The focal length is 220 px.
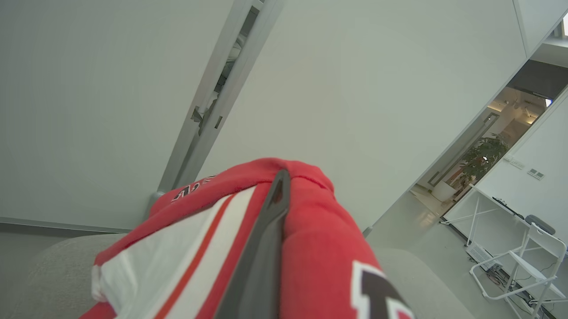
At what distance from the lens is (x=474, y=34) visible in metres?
0.66

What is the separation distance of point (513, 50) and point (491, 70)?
109 mm

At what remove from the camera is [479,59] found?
72.9 cm

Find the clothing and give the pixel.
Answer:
(311, 247)

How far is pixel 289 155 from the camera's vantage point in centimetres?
68.9

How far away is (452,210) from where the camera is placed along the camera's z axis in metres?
3.75

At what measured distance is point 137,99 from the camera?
1.493 feet

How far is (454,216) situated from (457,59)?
4.09 metres

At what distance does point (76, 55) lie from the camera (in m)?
0.37

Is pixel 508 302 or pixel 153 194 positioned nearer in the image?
pixel 153 194

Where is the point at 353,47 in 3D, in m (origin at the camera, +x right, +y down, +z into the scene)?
(0.178, -0.286, 0.548)

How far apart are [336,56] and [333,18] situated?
3.54 inches

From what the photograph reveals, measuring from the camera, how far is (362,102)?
0.67 metres

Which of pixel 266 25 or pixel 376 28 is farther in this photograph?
pixel 376 28

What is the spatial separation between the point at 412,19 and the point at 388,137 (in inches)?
15.11

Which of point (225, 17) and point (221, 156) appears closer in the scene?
point (225, 17)

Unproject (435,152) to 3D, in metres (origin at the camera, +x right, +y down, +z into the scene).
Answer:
(0.705, -0.033, 0.989)

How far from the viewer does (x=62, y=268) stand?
250 millimetres
